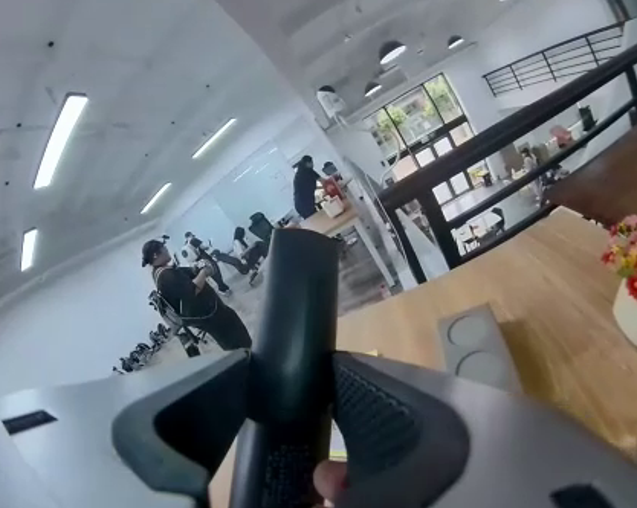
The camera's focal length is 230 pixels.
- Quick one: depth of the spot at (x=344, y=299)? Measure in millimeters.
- It's 2312 millimeters away.
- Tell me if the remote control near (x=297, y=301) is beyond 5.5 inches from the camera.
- no
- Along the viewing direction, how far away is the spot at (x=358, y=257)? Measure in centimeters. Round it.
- Approximately 293 centimeters.
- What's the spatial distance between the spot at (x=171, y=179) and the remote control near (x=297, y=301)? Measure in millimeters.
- Somewhere around 6198 millimeters.
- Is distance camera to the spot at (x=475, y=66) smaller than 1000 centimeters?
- yes
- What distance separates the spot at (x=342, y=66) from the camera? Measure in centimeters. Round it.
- About 436 centimeters from the camera.
